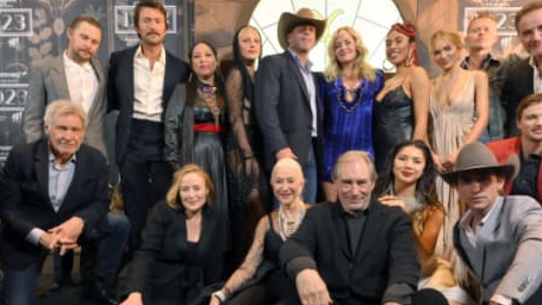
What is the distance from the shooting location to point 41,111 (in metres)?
3.11

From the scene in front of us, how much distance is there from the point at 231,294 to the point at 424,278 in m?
0.86

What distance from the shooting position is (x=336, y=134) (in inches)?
118

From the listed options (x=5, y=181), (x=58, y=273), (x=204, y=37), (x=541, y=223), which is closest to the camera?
(x=541, y=223)

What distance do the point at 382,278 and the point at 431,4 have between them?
2.61 metres

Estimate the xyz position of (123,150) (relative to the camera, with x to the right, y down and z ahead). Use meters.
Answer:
(-0.85, -0.01, 3.13)

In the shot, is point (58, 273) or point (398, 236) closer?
point (398, 236)

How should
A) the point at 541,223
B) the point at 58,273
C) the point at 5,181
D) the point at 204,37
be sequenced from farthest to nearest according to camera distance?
the point at 204,37 → the point at 58,273 → the point at 5,181 → the point at 541,223

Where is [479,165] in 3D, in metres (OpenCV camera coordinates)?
(0.73, 0.04, 1.94)

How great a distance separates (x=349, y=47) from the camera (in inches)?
115

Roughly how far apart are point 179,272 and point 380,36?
249 centimetres

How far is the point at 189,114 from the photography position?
3.02m

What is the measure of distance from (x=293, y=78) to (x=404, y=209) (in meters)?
0.98

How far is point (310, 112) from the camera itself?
9.89ft

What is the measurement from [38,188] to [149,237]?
0.68m

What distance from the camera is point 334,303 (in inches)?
79.9

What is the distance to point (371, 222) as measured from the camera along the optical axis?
2060 mm

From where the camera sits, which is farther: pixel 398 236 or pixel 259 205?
pixel 259 205

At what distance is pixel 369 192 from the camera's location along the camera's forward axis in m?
2.07

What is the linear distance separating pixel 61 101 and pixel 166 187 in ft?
2.54

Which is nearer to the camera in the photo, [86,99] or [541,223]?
[541,223]

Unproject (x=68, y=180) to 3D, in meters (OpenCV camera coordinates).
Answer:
(-1.04, 0.14, 2.78)

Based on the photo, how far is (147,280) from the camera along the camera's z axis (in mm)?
2418
